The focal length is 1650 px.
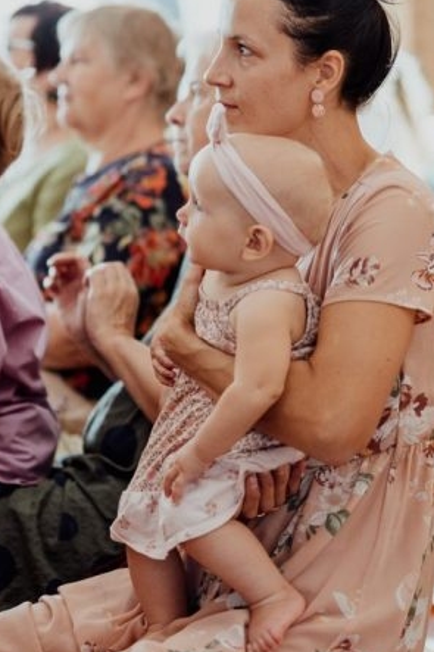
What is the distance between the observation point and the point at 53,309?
2950mm

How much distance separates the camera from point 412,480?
178cm

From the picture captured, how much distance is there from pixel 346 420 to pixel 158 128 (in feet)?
4.39

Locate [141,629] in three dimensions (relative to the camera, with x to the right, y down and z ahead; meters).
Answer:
(-0.08, 0.34, 1.87)

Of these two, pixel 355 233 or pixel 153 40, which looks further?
pixel 153 40

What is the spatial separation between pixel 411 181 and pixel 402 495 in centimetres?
34

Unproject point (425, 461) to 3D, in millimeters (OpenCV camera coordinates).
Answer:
(227, 147, 1795)

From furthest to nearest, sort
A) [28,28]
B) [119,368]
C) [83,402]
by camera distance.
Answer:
[28,28]
[83,402]
[119,368]

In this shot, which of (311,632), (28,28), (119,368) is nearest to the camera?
(311,632)

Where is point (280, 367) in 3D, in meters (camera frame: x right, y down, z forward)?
(0.06, 0.04, 1.68)

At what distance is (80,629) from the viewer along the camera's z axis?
6.24ft

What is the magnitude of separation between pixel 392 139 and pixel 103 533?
2.39ft

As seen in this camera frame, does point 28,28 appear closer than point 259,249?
No

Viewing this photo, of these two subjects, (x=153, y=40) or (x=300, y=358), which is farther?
(x=153, y=40)

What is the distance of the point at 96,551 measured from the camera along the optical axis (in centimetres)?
238

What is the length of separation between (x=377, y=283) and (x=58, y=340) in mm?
1194

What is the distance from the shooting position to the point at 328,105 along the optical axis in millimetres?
1844

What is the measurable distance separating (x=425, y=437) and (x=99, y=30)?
1353mm

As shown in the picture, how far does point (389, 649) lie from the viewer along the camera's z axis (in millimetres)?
1742

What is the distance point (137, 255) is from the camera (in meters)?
2.66

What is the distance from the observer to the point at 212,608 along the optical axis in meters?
1.79

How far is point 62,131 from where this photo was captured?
3.66 metres

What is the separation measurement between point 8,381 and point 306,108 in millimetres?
843
